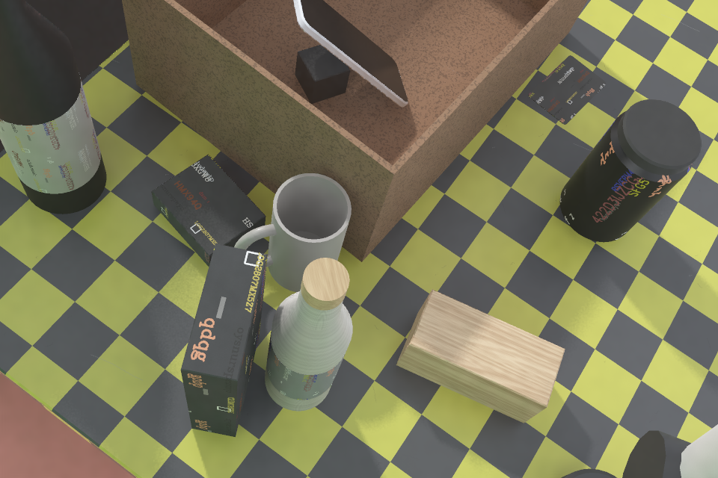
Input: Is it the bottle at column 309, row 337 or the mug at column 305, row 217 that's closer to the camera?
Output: bottle
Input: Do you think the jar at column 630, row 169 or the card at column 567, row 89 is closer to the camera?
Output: jar
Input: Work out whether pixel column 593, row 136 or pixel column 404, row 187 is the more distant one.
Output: pixel column 593, row 136
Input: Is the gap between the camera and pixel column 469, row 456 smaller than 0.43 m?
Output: No
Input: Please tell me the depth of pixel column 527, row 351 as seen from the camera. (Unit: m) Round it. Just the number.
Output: 0.69
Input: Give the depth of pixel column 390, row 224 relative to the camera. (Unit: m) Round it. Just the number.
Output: 0.77
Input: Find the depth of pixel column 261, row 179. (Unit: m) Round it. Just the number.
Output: 0.79
